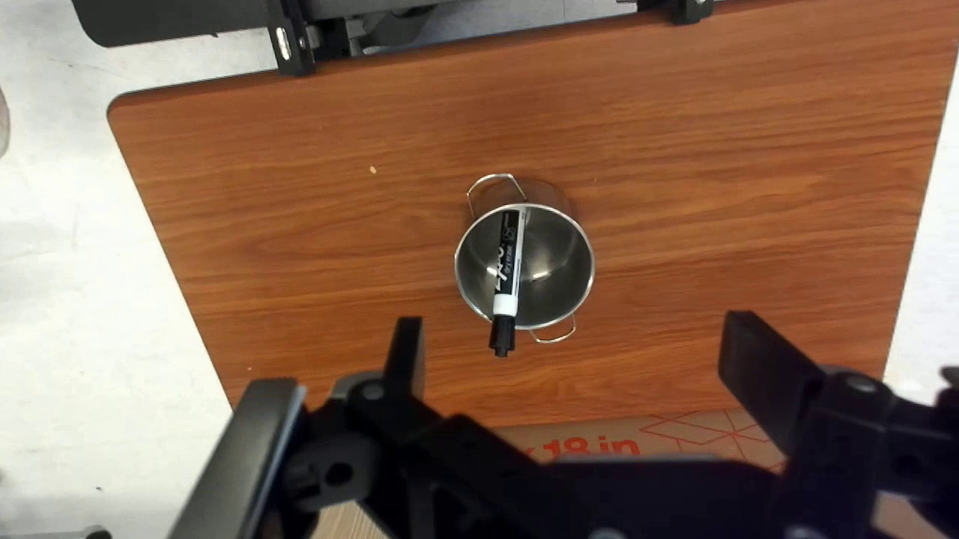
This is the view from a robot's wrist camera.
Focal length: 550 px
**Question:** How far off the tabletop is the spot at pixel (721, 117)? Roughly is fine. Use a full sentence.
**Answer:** Measured up from the tabletop, the spot at pixel (721, 117) is at 0 mm.

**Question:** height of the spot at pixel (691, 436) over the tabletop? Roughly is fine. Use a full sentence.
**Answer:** Relative to the tabletop, the height of the spot at pixel (691, 436) is 23 mm.

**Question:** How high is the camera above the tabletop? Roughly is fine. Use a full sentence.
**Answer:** The lens's height over the tabletop is 402 mm.

